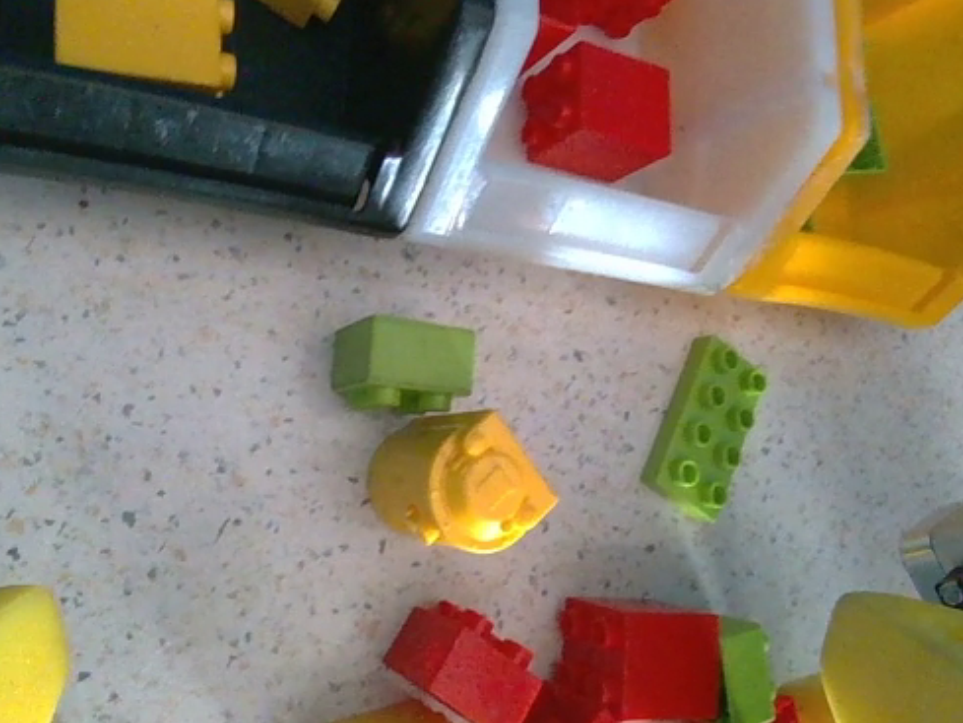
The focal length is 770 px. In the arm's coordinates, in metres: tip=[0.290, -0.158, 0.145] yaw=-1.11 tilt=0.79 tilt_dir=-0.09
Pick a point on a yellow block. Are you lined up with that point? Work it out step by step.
Yellow block: pixel (136, 14)
Where the gripper would land if lowered straight down: (214, 548)
Error right in the image ~ -0.033 m
Error up in the image ~ 0.131 m
Image right, in the arm's axes = (cos(yaw), sin(yaw)) = (cos(-1.11), sin(-1.11)) = (0.445, -0.896)
Image up, in the arm's axes = (-sin(yaw), cos(yaw)) = (0.896, 0.445)
Move = error right * image right + error up * image up = -0.033 * (0.445, -0.896) + 0.131 * (0.896, 0.445) = (0.103, 0.088) m
Goal = tip + move = (0.290, -0.158) + (0.103, 0.088) = (0.393, -0.070) m
Distance to move = sqrt(0.103**2 + 0.088**2) = 0.135 m
Lined up (within 0.02 m)? 0.135 >= 0.02, so no
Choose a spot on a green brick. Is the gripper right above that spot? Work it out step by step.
Green brick: pixel (749, 708)
Where the gripper would land if lowered straight down: (214, 548)
Error right in the image ~ 0.165 m
Error up in the image ~ -0.053 m
Image right, in the arm's axes = (cos(yaw), sin(yaw)) = (cos(-1.11), sin(-1.11)) = (0.445, -0.896)
Image up, in the arm's axes = (-sin(yaw), cos(yaw)) = (0.896, 0.445)
Move = error right * image right + error up * image up = 0.165 * (0.445, -0.896) + (-0.053) * (0.896, 0.445) = (0.026, -0.171) m
Goal = tip + move = (0.290, -0.158) + (0.026, -0.171) = (0.316, -0.329) m
Distance to move = sqrt(0.026**2 + (-0.171)**2) = 0.173 m
Lined up (within 0.02 m)? 0.173 >= 0.02, so no
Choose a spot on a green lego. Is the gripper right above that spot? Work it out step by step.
Green lego: pixel (696, 456)
Where the gripper would land if lowered straight down: (214, 548)
Error right in the image ~ 0.168 m
Error up in the image ~ 0.030 m
Image right, in the arm's axes = (cos(yaw), sin(yaw)) = (cos(-1.11), sin(-1.11)) = (0.445, -0.896)
Image up, in the arm's axes = (-sin(yaw), cos(yaw)) = (0.896, 0.445)
Move = error right * image right + error up * image up = 0.168 * (0.445, -0.896) + 0.030 * (0.896, 0.445) = (0.102, -0.137) m
Goal = tip + move = (0.290, -0.158) + (0.102, -0.137) = (0.392, -0.295) m
Distance to move = sqrt(0.102**2 + (-0.137)**2) = 0.171 m
Lined up (within 0.02 m)? 0.171 >= 0.02, so no
